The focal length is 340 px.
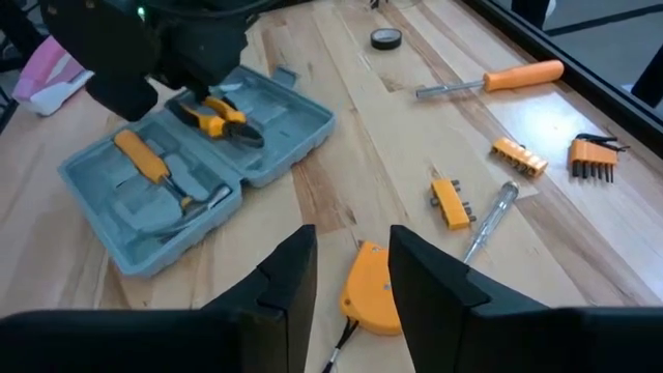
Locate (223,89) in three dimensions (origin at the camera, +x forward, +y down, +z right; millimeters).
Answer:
(436, -123, -138)

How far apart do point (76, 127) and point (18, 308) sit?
25.8 cm

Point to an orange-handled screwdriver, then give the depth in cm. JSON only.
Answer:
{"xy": [497, 80], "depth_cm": 38.7}

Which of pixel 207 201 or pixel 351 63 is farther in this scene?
pixel 351 63

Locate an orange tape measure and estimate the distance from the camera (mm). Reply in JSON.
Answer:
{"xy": [375, 290], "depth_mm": 243}

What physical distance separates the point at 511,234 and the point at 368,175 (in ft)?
0.451

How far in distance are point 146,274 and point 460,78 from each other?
407 mm

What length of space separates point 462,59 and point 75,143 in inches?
20.52

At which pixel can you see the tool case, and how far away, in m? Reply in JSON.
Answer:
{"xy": [197, 155], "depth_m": 0.354}

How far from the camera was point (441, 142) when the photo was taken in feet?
1.168

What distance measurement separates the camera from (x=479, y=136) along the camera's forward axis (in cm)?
35.6

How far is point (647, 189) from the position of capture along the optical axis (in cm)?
29.1

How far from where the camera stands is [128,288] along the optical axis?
0.291m

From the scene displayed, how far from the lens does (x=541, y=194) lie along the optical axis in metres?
0.301

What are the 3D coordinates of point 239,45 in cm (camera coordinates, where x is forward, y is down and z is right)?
(31.9, -13.2, -8.5)

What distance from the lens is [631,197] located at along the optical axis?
288mm

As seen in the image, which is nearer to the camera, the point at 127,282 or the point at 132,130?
the point at 127,282

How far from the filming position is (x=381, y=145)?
36.5 cm

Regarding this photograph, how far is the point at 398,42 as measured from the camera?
0.483 meters

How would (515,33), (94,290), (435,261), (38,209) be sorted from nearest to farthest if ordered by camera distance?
(435,261)
(94,290)
(38,209)
(515,33)

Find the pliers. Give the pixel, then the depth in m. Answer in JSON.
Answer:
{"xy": [212, 112], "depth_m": 0.378}
